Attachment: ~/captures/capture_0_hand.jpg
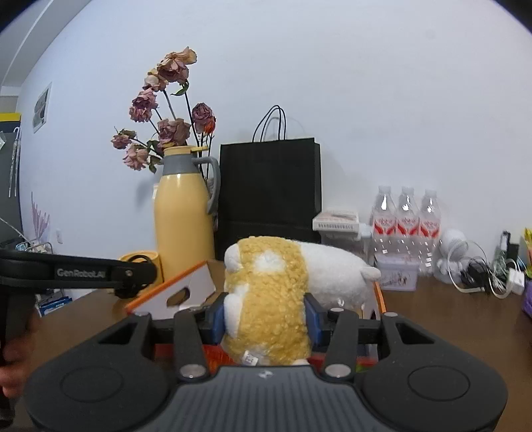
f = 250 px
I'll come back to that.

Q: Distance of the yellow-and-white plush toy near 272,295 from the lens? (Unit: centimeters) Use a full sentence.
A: The camera sees the yellow-and-white plush toy near 272,295 at a depth of 12.2 centimetres.
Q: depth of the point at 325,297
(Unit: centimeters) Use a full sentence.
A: From the lens, the point at 325,297 is about 15.2 centimetres away.
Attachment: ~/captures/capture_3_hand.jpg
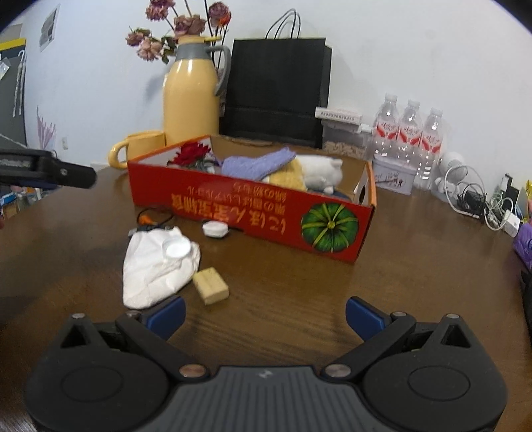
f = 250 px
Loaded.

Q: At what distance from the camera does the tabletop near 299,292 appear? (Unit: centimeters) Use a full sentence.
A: From where the picture was taken, the tabletop near 299,292 is about 21.9 centimetres away.
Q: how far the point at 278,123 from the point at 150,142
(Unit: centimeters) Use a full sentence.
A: A string stretched from the point at 278,123 to the point at 150,142 would measure 30.7 centimetres.
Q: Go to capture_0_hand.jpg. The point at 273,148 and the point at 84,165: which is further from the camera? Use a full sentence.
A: Comparing the point at 273,148 with the point at 84,165, the object at greater depth is the point at 84,165.
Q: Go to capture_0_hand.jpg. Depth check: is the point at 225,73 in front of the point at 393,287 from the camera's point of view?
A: no
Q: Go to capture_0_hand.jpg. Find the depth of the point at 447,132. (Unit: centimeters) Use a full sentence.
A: In camera coordinates, the point at 447,132 has a depth of 48.2 centimetres.
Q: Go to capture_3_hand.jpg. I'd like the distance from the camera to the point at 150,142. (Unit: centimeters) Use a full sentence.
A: Relative to the camera, the point at 150,142 sits at a depth of 46.8 centimetres.
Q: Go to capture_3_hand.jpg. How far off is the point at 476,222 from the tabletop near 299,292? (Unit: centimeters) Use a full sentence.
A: A straight line from the tabletop near 299,292 to the point at 476,222 would be 51.8 centimetres long.
